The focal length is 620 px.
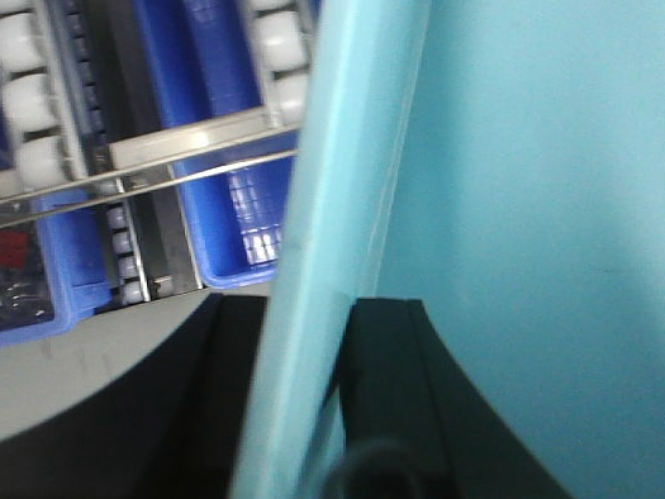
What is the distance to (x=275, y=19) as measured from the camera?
354mm

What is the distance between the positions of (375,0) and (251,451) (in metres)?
0.07

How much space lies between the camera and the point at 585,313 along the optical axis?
0.574 ft

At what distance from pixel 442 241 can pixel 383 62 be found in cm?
7.3

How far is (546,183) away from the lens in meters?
0.18

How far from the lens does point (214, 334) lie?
0.333 ft

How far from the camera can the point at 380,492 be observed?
79 millimetres

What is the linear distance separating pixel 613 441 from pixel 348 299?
0.338 feet

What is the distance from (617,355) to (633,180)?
4.8cm

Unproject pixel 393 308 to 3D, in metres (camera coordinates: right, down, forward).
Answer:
(0.011, 0.010, 0.112)

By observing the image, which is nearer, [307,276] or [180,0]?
[307,276]

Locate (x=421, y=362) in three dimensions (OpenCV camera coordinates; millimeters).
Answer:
(13, 17, 97)

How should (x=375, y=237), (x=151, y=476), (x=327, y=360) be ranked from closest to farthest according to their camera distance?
(x=151, y=476), (x=327, y=360), (x=375, y=237)

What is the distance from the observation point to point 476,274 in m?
0.18

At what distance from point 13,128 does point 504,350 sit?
0.30 m

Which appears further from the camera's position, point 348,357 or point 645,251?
point 645,251

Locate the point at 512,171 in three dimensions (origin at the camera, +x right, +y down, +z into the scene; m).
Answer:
(0.050, -0.022, 0.178)

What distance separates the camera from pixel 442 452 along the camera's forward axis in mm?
78

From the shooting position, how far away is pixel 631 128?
17.9cm

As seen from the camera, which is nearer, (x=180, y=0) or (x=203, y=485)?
(x=203, y=485)

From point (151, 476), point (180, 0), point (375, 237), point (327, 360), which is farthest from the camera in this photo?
point (180, 0)

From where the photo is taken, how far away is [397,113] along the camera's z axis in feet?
0.52
